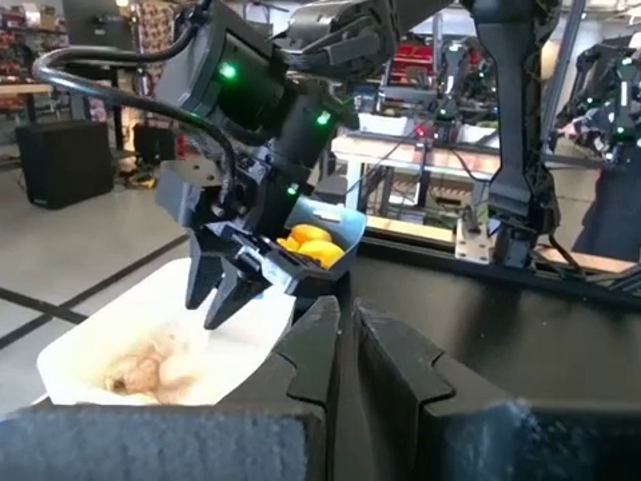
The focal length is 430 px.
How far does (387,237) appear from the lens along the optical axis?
29.05 inches

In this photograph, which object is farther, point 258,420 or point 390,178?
point 390,178

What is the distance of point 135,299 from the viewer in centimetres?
38.0

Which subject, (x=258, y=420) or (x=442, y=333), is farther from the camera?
(x=442, y=333)

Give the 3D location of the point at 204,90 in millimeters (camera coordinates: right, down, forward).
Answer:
(-73, -95, 272)

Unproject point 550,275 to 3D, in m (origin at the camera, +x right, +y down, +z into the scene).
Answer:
(0.335, 0.052, 0.634)

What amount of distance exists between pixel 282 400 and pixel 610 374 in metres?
0.515

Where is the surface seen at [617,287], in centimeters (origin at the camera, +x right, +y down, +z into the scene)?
(41.2, 6.6, 60.3)

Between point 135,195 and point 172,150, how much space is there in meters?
0.781

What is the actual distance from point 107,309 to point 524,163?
20.00 inches

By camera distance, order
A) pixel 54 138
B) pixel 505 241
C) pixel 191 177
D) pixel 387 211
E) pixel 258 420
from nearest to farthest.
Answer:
pixel 258 420 < pixel 191 177 < pixel 505 241 < pixel 387 211 < pixel 54 138

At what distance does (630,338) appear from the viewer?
0.521m

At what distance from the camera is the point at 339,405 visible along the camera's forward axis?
38.2cm

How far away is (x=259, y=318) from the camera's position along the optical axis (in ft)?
1.392

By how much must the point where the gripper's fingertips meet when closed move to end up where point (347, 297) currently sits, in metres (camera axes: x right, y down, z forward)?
(0.028, 0.053, 0.450)

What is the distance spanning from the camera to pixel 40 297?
1978mm

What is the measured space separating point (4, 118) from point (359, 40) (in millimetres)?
4053

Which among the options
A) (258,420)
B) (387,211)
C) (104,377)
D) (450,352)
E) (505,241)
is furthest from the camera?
(387,211)

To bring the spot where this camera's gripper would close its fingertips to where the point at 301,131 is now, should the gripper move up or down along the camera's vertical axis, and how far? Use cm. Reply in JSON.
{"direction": "up", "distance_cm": 10.1}

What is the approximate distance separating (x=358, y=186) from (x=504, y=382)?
138.8cm

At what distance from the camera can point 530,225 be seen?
1.991ft

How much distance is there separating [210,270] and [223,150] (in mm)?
123

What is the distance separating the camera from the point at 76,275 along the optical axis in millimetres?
2191

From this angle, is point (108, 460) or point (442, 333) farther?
point (442, 333)

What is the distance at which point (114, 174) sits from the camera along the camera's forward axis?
361.6 centimetres

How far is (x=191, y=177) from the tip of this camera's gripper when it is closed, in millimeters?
216

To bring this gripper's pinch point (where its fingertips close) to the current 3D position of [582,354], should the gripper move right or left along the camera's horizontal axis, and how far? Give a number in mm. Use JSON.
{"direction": "right", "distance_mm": 285}
